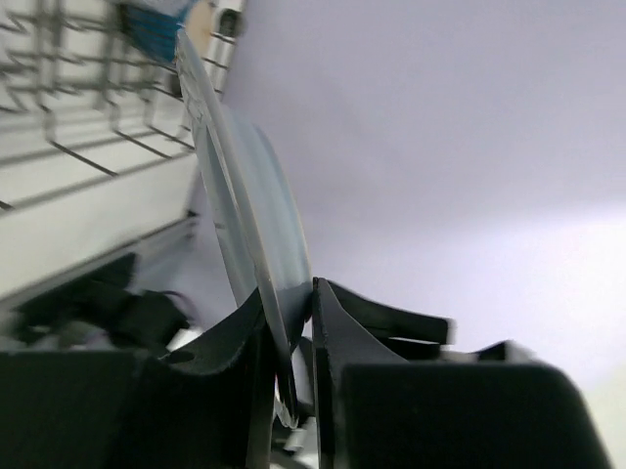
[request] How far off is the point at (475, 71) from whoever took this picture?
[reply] around 23.3 in
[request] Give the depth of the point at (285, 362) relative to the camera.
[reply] around 4.4 in
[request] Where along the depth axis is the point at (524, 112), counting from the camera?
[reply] around 23.3 in
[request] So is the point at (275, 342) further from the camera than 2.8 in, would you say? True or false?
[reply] true
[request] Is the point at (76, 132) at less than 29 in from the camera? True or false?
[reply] true
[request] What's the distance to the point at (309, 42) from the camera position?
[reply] around 25.2 in
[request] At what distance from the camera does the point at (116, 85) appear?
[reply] around 16.5 in
